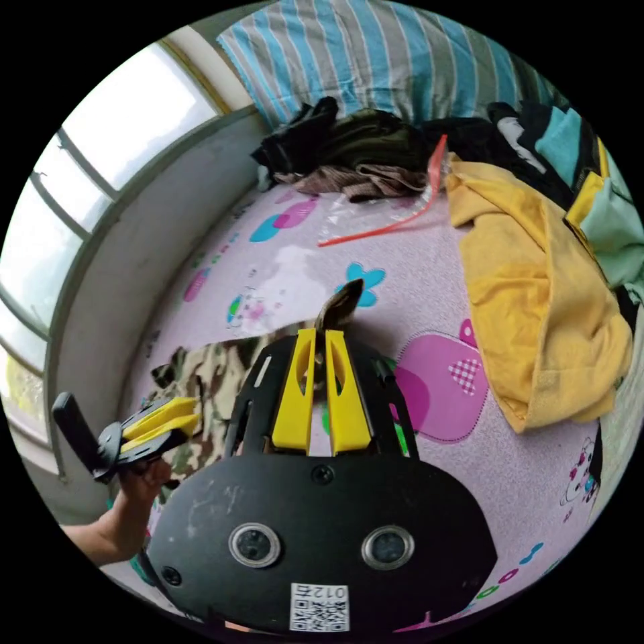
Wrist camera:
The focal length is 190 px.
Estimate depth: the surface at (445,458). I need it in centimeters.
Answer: 21.2
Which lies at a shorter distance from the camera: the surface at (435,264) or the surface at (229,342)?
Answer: surface at (435,264)
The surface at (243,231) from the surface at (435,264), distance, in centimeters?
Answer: 76.7
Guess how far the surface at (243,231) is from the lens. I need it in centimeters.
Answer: 73.1
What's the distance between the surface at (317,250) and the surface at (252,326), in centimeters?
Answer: 26.4
